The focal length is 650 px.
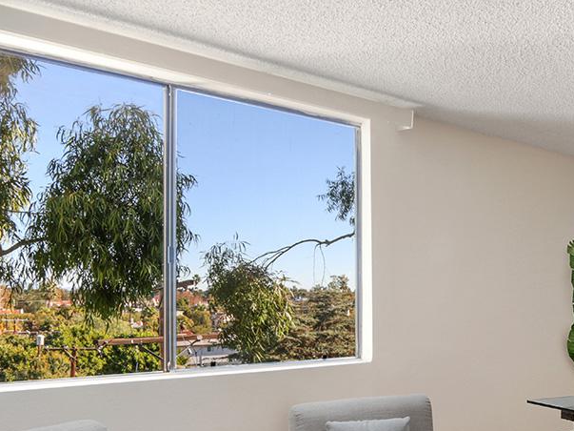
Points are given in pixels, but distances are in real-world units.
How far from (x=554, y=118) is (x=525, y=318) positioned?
1474mm

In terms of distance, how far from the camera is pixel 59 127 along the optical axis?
3.08 m

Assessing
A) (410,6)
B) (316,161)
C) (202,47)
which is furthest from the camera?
(316,161)

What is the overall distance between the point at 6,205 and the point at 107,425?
1038mm

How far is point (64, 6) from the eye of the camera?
2837 mm

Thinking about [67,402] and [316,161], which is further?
[316,161]

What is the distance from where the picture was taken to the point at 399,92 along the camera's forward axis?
12.3 feet

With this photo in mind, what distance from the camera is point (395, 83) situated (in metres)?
3.60

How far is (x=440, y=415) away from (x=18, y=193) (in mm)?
2745

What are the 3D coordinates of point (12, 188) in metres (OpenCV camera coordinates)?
(-1.16, -0.11, 2.96)

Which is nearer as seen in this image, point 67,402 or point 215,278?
point 67,402

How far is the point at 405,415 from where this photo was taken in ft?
10.8

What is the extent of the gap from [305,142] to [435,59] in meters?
0.93

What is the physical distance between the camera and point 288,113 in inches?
148

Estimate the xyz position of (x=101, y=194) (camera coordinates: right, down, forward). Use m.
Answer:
(-0.84, -0.09, 3.13)

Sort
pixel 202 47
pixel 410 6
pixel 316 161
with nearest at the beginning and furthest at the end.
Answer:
1. pixel 410 6
2. pixel 202 47
3. pixel 316 161

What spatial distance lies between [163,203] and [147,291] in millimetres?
433

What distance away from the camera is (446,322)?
164 inches

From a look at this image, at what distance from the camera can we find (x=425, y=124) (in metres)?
4.20

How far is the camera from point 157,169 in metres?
3.28

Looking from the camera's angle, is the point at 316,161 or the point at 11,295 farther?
the point at 316,161

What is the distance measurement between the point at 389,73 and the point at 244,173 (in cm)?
93

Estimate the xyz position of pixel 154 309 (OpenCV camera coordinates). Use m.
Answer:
(-0.63, 0.46, 3.20)
